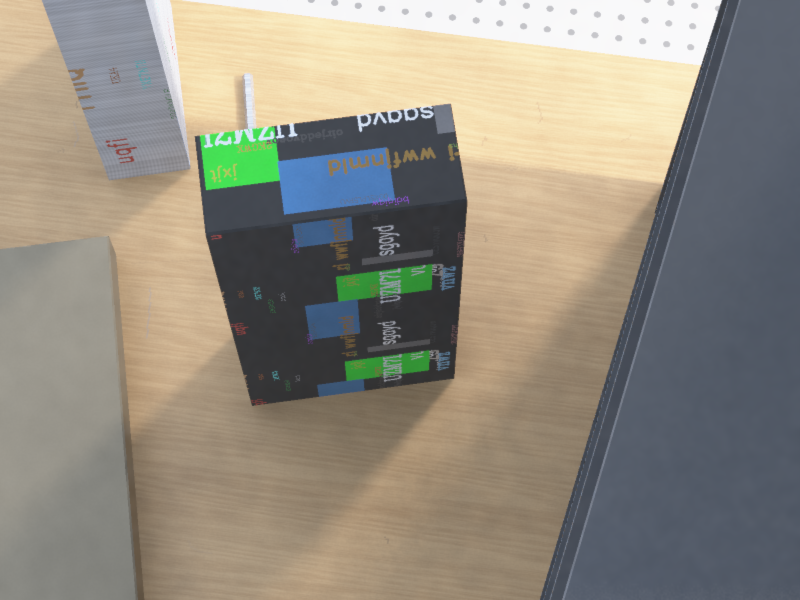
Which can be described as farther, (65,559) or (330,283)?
(65,559)

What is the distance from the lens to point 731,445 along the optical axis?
287 mm

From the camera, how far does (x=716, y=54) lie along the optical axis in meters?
0.482

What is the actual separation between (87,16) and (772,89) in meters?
0.422

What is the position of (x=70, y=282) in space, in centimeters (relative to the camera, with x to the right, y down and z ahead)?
(-14.4, -0.8, 77.4)

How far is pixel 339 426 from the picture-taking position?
0.774 metres

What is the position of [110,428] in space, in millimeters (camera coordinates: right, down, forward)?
(-123, 54, 750)

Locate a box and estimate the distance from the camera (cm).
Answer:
[338, 250], 62.8 cm

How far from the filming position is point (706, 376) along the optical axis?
0.955 ft

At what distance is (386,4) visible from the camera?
1.651m

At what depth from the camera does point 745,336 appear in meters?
0.293

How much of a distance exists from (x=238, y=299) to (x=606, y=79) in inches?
10.17

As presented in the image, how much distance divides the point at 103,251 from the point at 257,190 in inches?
7.62

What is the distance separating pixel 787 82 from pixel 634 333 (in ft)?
0.494

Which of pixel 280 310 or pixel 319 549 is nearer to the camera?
pixel 280 310

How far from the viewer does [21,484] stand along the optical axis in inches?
29.20

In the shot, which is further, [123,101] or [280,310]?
[123,101]

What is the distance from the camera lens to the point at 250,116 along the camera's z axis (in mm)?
824
